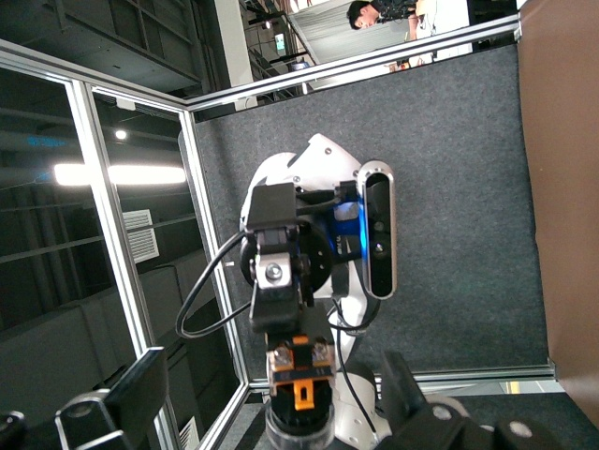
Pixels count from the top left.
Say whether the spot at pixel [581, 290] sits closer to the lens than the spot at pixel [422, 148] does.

yes

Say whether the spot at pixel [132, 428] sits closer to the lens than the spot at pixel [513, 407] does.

yes

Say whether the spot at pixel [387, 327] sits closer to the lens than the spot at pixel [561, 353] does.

no

